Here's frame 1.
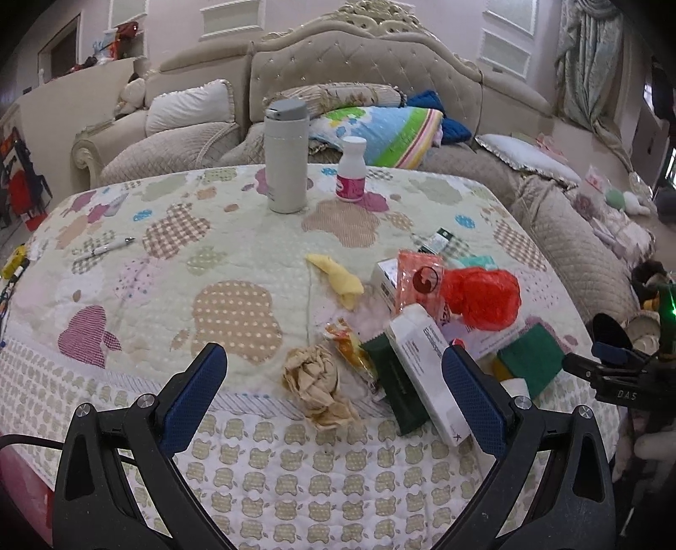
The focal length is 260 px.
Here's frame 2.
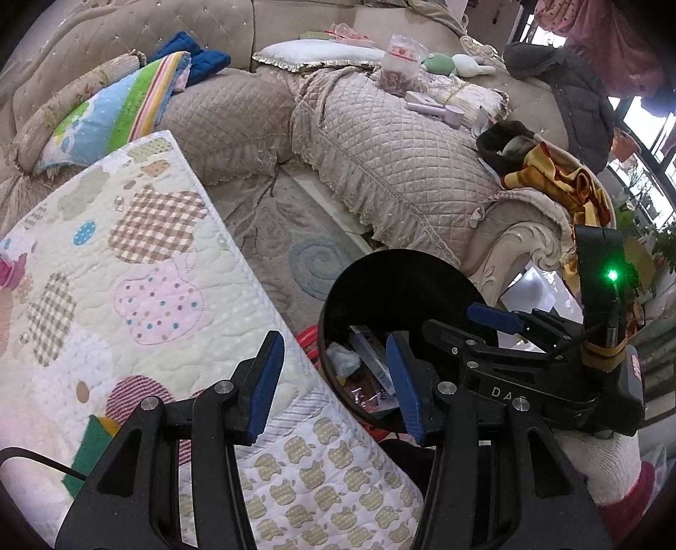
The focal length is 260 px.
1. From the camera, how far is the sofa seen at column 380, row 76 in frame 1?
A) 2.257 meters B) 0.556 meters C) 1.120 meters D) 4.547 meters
C
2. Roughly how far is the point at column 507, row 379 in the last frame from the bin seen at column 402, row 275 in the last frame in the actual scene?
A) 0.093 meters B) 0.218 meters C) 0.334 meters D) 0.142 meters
B
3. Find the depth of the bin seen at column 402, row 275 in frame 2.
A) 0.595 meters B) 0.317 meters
B
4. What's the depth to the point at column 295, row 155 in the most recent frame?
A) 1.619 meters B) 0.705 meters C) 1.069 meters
C
